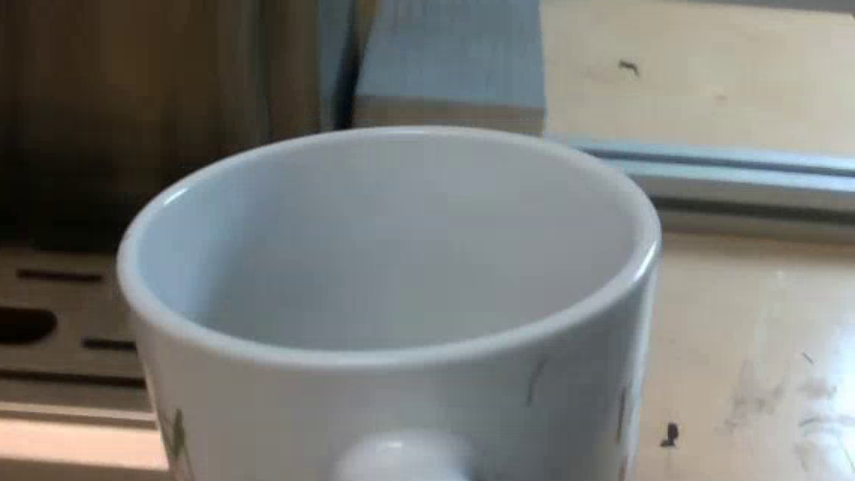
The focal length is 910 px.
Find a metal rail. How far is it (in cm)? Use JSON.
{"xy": [735, 173], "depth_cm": 42.1}
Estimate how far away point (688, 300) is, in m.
0.406
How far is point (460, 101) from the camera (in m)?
0.362
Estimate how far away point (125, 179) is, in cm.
34.5
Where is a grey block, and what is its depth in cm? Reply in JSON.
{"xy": [451, 60], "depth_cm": 38.5}
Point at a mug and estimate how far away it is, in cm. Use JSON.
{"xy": [391, 298], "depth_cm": 17.8}
